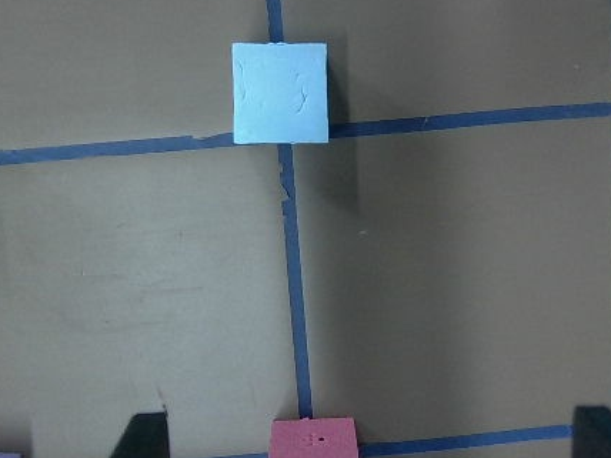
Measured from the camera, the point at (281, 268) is 48.1 cm away.
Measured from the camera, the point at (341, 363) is 49.4 cm away.
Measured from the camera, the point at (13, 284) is 48.2 cm away.
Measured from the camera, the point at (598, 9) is 45.0 cm away.
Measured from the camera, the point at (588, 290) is 48.5 cm away.
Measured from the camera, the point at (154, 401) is 49.8 cm away.
